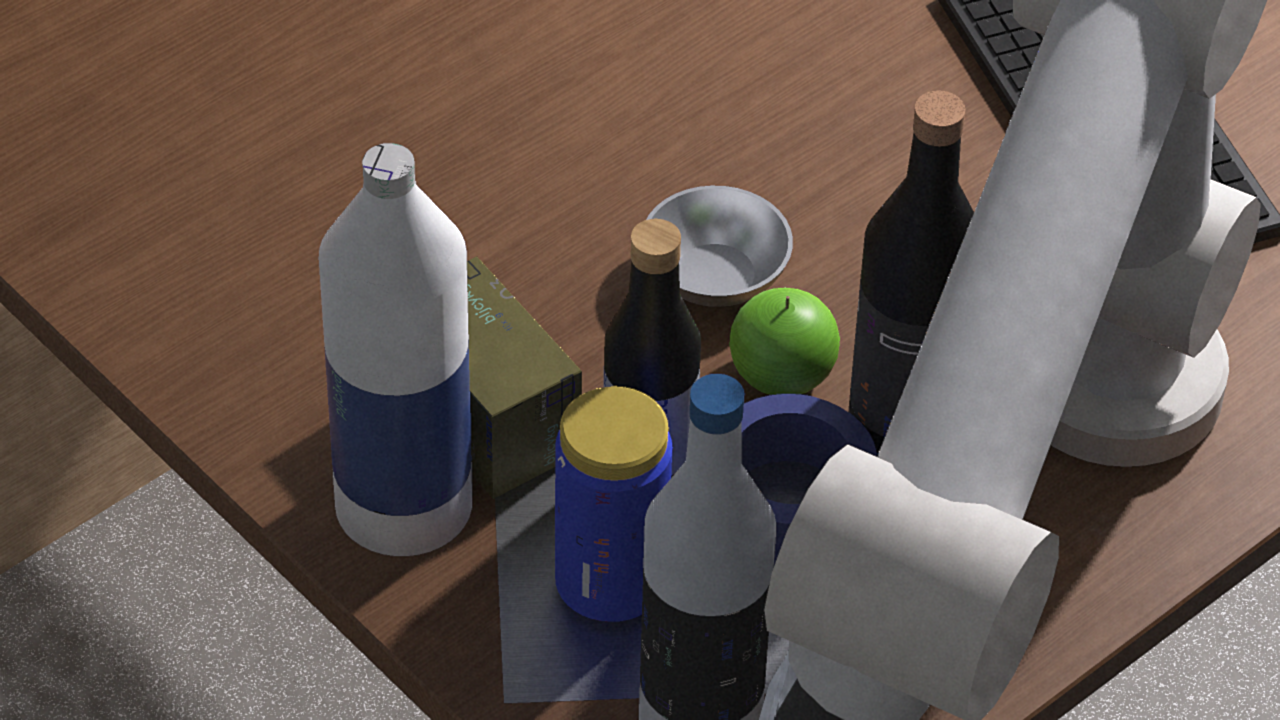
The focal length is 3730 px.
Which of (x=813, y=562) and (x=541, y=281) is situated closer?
(x=813, y=562)

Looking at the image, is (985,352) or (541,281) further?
(541,281)

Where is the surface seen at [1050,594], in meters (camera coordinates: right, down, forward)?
(0.260, 0.148, 2.359)

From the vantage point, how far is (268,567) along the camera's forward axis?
11.665 feet

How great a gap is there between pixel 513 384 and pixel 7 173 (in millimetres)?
451

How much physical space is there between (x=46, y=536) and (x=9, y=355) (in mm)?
265

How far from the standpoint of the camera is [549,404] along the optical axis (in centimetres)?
237.0

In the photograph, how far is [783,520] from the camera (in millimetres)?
2332

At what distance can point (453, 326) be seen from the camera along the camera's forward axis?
2.237 metres

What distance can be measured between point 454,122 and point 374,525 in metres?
0.391

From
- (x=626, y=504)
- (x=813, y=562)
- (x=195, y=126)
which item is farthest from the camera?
(x=195, y=126)

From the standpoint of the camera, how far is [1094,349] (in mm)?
2397

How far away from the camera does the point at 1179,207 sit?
226.5 cm

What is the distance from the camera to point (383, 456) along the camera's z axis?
229.7 centimetres

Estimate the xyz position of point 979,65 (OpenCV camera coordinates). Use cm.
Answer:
(24.3, -21.1, 267.5)

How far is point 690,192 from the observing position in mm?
2539

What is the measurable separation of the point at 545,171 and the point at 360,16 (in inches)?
8.14
